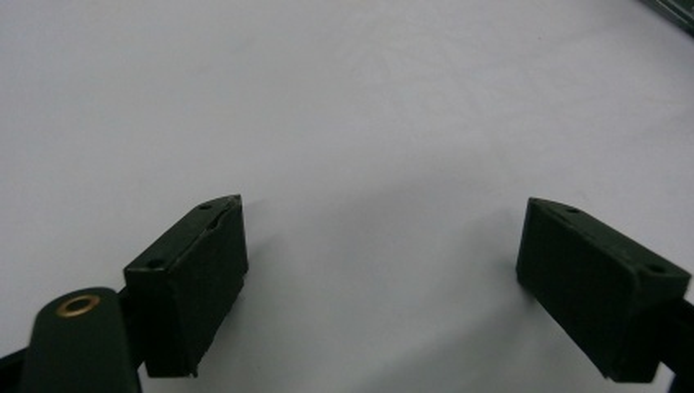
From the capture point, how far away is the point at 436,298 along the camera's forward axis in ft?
0.33

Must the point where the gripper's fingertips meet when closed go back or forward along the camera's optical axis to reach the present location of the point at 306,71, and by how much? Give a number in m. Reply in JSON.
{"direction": "forward", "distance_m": 0.032}

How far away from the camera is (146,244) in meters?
0.11

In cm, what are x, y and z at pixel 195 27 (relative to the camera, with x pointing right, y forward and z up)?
(-6.7, 15.7, 7.5)

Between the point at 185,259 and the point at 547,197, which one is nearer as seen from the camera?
the point at 185,259

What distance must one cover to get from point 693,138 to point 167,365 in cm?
17.9

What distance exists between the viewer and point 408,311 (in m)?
0.10

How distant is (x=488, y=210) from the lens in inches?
4.47

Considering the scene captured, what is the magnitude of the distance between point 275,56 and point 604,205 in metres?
0.13

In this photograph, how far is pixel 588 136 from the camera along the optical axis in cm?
12.8

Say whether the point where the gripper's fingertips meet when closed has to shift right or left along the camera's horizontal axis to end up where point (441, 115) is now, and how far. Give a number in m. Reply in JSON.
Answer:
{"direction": "right", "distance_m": 0.025}

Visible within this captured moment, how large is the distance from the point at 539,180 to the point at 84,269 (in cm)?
14.5

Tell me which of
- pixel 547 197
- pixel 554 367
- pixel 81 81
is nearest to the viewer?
pixel 554 367

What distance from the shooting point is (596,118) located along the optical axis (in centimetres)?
13.3

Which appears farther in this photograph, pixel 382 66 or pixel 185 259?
pixel 382 66

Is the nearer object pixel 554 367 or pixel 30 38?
pixel 554 367

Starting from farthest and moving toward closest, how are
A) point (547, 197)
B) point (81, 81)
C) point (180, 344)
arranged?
point (81, 81) > point (547, 197) > point (180, 344)

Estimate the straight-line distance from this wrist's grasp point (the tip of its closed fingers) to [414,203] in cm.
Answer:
1.3

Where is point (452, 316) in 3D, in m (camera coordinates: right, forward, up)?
(0.029, 0.097, -0.033)

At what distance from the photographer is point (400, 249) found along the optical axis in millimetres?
107

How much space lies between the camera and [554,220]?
75 mm

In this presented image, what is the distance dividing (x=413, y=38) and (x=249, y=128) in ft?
0.27

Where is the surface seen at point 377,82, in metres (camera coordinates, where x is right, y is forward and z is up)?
(0.013, 0.141, 0.045)

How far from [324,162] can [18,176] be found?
0.10 m

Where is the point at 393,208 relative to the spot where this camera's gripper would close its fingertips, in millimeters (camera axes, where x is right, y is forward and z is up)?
(5, 1, 3)

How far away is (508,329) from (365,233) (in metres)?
0.05

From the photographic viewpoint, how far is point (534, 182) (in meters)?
0.12
